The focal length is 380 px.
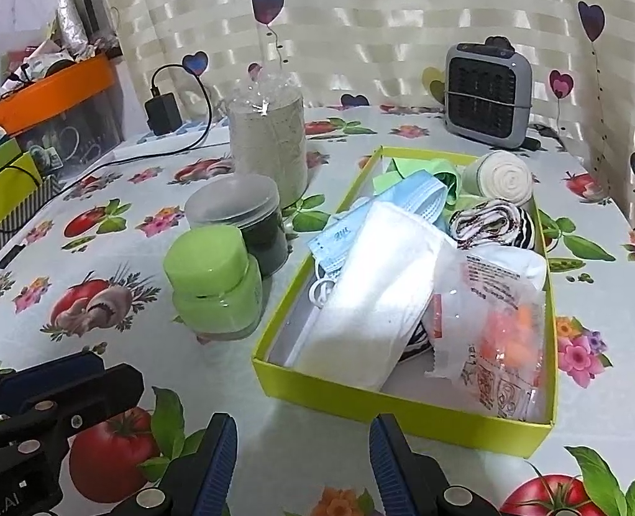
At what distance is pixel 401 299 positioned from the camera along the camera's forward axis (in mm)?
184

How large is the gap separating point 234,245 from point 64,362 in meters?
0.115

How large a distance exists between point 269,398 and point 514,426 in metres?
0.132

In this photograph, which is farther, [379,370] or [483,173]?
[483,173]

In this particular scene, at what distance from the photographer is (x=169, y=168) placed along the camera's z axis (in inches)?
20.61

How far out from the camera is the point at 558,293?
241mm

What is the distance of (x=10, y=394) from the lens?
0.370 feet

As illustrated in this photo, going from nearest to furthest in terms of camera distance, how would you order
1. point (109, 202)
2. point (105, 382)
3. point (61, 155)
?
point (105, 382) → point (109, 202) → point (61, 155)

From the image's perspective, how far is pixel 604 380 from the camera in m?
0.179

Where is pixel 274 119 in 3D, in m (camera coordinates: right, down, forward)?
(-0.034, -0.118, 0.306)

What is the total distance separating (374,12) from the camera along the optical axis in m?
0.508

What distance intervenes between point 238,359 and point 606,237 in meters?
0.342

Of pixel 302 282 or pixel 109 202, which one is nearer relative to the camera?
pixel 302 282

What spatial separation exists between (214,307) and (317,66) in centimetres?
51.6

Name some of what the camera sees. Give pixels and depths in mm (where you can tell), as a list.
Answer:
- clear bottle (268, 135)
- clear packet (495, 322)
- striped cloth (489, 222): 232 mm
- lime green box (402, 409)
- blue face mask (417, 191): 204 mm
- rolled bandage (504, 176): 254 mm

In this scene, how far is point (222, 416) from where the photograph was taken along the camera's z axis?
10.7 cm

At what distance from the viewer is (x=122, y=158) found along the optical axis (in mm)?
605

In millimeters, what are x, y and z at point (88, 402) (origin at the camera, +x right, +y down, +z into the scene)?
(-84, 50, 114)
